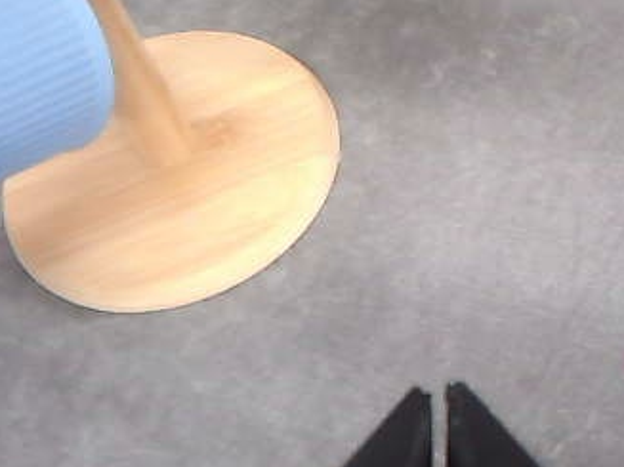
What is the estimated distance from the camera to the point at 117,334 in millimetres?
363

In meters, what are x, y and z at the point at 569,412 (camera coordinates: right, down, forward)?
(0.092, 0.065, 0.302)

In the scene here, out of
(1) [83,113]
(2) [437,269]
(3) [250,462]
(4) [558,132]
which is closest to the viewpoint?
(1) [83,113]

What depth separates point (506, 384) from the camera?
31.3cm

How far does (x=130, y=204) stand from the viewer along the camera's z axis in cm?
38.1

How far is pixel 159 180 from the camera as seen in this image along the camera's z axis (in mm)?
385

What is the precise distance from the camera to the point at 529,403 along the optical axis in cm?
30.8

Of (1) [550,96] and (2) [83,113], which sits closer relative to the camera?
(2) [83,113]

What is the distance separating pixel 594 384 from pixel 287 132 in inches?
6.73

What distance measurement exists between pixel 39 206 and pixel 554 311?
224 millimetres

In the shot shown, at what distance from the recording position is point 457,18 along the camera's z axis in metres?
0.418

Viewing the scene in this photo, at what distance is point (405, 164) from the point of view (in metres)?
0.377

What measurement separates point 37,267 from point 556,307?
0.214 metres

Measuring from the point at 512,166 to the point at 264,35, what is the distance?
15.1 cm

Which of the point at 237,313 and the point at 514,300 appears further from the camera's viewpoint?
the point at 237,313

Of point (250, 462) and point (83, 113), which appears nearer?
point (83, 113)

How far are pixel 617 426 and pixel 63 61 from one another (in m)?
0.215

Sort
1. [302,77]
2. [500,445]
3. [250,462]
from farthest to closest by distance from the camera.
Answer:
[302,77] > [250,462] > [500,445]

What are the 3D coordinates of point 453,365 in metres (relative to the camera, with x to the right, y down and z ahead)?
(0.053, 0.050, 0.322)

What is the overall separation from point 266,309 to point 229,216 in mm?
44

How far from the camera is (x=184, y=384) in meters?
0.344

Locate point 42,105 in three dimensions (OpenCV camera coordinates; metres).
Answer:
(-0.075, -0.036, 0.257)

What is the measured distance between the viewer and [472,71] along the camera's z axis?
0.397 m
